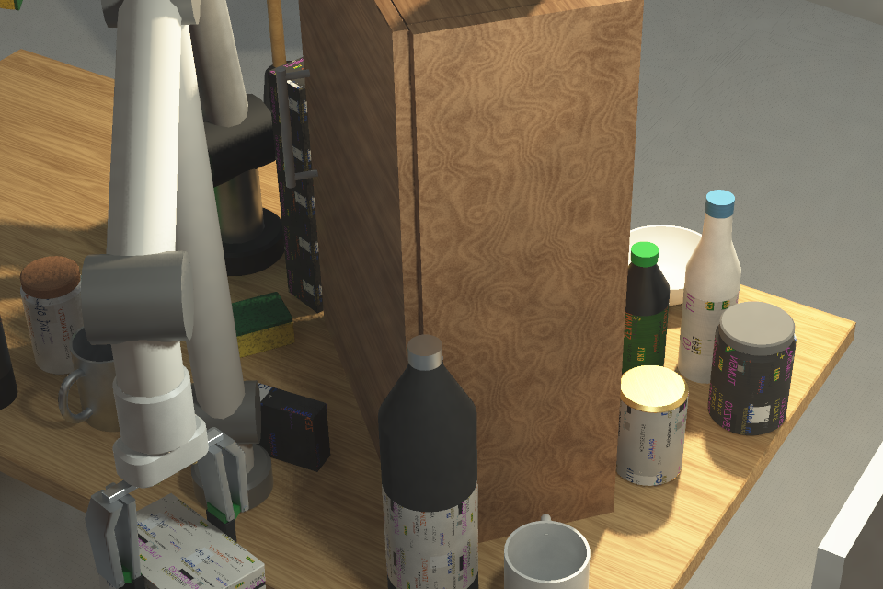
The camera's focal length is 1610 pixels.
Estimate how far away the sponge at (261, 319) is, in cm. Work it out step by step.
True size ≈ 6.5 cm
Edges: (255, 297), (269, 349)
Size in pixels = √((269 - 255)² + (349 - 297)²) = 54 px
Distance = focal length × true size / size in pixels = 1610 × 6.5 / 54 = 193.8 cm
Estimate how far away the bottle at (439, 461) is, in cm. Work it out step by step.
True size ≈ 8.5 cm
Edges: (381, 462), (477, 461)
Size in pixels = √((477 - 381)² + (462 - 461)²) = 96 px
Distance = focal length × true size / size in pixels = 1610 × 8.5 / 96 = 142.6 cm
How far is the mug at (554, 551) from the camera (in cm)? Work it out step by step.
True size ≈ 8.0 cm
Edges: (504, 551), (590, 551)
Size in pixels = 590 - 504 = 86 px
Distance = focal length × true size / size in pixels = 1610 × 8.0 / 86 = 149.8 cm
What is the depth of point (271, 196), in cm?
214.6
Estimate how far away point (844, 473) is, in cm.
293.1
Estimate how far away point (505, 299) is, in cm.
145.2
